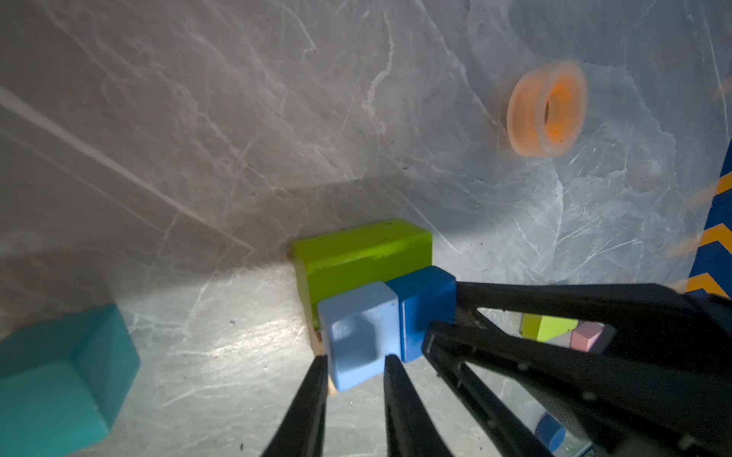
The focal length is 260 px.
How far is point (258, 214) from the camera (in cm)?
11.5
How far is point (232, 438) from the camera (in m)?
0.13
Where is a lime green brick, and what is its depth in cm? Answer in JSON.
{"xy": [352, 258], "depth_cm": 10.4}
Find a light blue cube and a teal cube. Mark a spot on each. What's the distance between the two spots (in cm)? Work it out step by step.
Light blue cube: pixel (359, 316), depth ≈ 9.3 cm
Teal cube: pixel (69, 360), depth ≈ 7.3 cm
Offset across the image ≈ 8.3 cm
Depth offset = 9.3 − 7.3 = 2.0 cm
Straight-line distance = √(offset across the image² + depth offset²) = √(8.3² + 2.0²) = 8.5 cm
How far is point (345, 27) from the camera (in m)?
0.11
